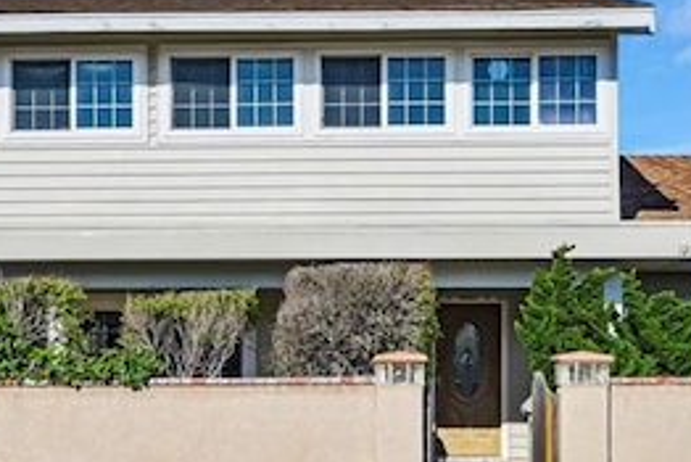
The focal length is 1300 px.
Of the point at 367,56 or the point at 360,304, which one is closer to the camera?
the point at 360,304

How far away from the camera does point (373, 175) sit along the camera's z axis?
15.4 metres

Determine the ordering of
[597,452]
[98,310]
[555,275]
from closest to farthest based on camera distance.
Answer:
1. [597,452]
2. [555,275]
3. [98,310]

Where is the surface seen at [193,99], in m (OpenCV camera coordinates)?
(-1.82, -1.58, 15.75)

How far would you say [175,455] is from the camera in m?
11.3

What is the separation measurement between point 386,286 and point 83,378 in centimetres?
314

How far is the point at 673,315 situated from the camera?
13.0 metres

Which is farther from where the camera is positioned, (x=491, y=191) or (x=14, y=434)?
(x=491, y=191)

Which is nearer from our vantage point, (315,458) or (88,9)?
(315,458)

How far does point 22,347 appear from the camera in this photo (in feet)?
38.1

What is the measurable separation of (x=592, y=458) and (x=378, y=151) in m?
5.52

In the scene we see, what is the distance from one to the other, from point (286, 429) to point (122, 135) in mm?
5655

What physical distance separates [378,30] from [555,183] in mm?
2719

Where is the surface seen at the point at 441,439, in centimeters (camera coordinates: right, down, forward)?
(127, 275, 1705)

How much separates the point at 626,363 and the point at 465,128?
3771 millimetres

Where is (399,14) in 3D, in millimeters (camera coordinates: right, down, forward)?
(622, -2476, 15135)

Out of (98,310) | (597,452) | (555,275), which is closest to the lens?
(597,452)

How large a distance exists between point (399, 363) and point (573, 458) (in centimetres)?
170

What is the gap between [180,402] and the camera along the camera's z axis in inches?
446

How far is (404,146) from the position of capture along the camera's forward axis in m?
15.4

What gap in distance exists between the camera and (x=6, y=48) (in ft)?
51.7

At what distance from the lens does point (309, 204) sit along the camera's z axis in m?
15.4

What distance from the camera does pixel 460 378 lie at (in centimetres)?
1716
